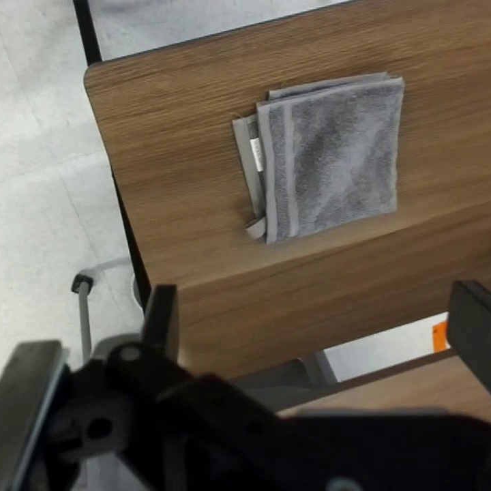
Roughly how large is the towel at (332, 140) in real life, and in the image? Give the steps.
Real span ~ 16.5 cm
Edges: (329, 87), (339, 224)
Apparent span = sqrt((339 - 329)**2 + (224 - 87)**2) = 137 px
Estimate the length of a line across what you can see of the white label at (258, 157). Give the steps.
Real span ~ 3.9 cm
Edges: (254, 138), (262, 171)
Apparent span = sqrt((262 - 254)**2 + (171 - 138)**2) = 34 px
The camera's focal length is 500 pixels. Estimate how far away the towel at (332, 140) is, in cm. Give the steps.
Distance = focal length * real span / apparent span = 500 * 16.5 / 137 = 60.2 cm
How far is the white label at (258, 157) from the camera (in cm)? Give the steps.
Distance = focal length * real span / apparent span = 500 * 3.9 / 34 = 57.4 cm
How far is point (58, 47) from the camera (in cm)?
113.0
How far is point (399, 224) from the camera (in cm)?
64.0
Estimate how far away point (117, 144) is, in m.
0.541
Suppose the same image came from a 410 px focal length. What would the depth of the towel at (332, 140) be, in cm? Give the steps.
Distance = focal length * real span / apparent span = 410 * 16.5 / 137 = 49.4 cm
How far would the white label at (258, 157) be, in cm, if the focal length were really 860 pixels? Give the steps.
Distance = focal length * real span / apparent span = 860 * 3.9 / 34 = 98.6 cm
